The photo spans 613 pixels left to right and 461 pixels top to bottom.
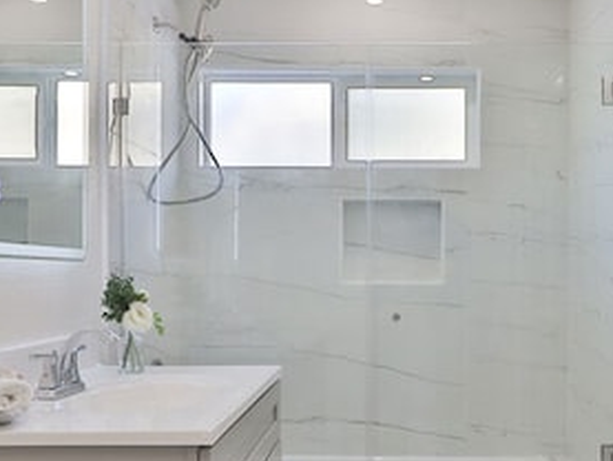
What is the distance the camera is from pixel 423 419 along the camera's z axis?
314 cm

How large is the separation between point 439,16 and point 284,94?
853 mm

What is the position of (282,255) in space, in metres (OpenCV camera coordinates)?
(-0.10, 0.11, 3.23)

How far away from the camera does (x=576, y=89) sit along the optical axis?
10.5 ft

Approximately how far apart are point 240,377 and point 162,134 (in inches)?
50.5

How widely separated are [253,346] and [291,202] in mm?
608

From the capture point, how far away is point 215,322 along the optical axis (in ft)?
10.5

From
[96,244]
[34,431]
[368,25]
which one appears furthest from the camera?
[368,25]

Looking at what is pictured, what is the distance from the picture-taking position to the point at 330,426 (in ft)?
10.4

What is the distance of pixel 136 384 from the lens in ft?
7.13

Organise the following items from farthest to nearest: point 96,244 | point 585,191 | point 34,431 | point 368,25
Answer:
1. point 368,25
2. point 585,191
3. point 96,244
4. point 34,431

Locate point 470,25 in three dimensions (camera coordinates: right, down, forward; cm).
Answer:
(75, -92, 370)

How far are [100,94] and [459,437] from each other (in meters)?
1.85

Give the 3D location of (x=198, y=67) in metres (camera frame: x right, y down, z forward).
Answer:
(-0.44, -0.66, 3.41)

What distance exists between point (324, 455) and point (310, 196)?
1.05 meters

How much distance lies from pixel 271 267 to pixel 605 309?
131cm

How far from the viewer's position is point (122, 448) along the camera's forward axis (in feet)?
4.48

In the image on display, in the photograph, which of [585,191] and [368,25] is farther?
[368,25]

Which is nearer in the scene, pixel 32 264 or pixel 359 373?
pixel 32 264

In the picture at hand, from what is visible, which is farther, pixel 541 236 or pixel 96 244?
pixel 541 236

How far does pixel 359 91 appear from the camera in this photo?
3.36 metres

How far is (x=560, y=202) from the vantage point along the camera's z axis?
10.5ft

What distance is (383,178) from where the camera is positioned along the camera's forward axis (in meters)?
3.30
